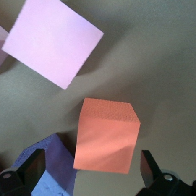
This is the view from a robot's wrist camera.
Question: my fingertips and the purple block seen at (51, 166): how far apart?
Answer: about 0.055 meters

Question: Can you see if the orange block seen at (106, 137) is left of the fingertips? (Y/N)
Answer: N

